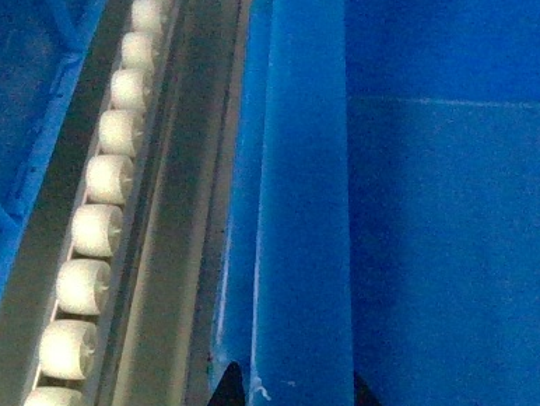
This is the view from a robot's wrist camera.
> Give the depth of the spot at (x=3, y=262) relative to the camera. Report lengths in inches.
11.5 in.
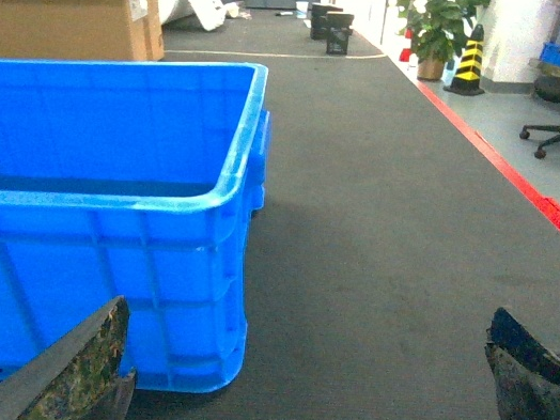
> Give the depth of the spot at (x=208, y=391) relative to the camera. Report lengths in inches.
12.5 in.
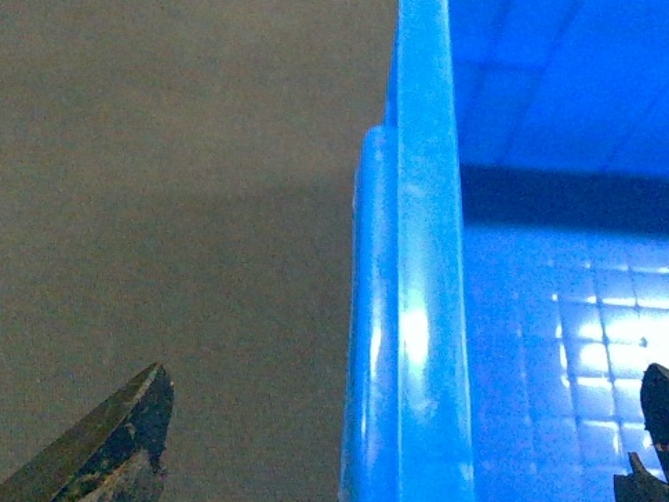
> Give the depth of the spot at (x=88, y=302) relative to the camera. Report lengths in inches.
11.6 in.
